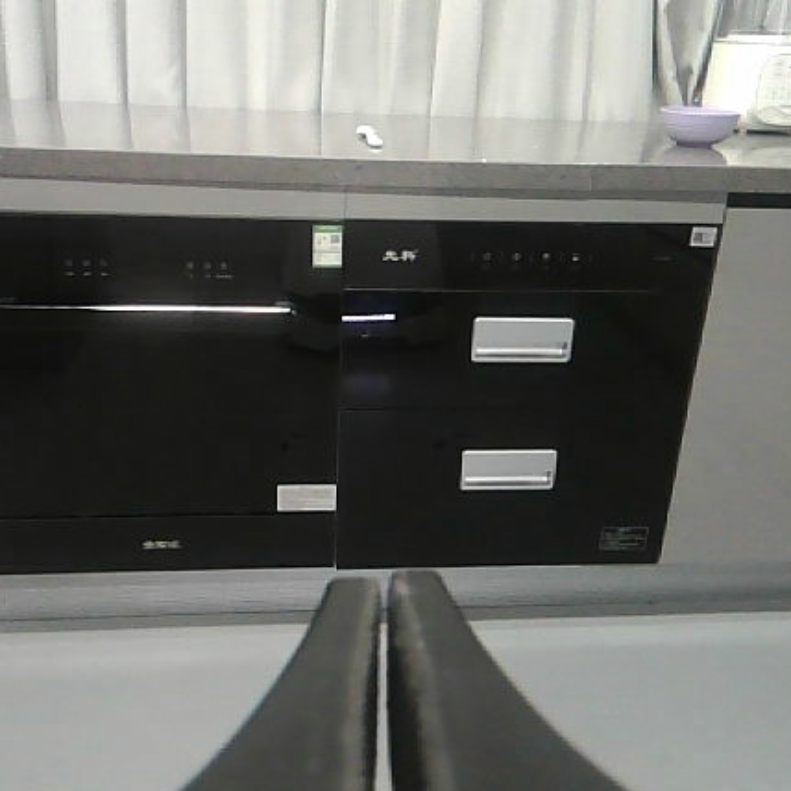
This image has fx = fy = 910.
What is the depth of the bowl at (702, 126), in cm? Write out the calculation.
Real size ≈ 10.8 cm
Edge pixels: (666, 126), (734, 126)
Size in pixels = 734 - 666 = 68 px
Distance from the camera = focal length · real size / size in pixels = 910 · 10.8 / 68 = 144.5 cm
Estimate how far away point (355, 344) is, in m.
1.435
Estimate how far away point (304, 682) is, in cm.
8.9
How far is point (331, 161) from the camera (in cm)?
131.4
